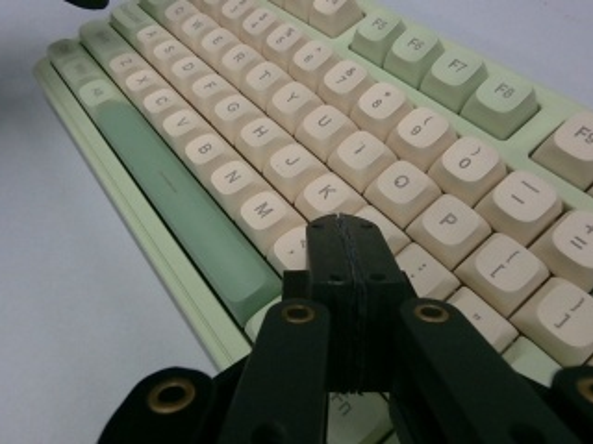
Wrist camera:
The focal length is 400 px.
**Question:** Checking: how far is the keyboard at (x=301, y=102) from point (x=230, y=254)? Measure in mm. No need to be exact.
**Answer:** Going straight from the keyboard at (x=301, y=102) to point (x=230, y=254) covers 64mm.

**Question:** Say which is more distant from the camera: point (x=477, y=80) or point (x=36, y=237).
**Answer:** Looking at point (x=477, y=80) and point (x=36, y=237), the one further back is point (x=36, y=237).

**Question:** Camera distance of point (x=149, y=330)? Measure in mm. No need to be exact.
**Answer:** The range from the camera to point (x=149, y=330) is 147mm.

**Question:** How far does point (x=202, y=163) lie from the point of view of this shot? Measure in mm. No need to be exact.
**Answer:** The distance from the camera to point (x=202, y=163) comes out to 145mm.

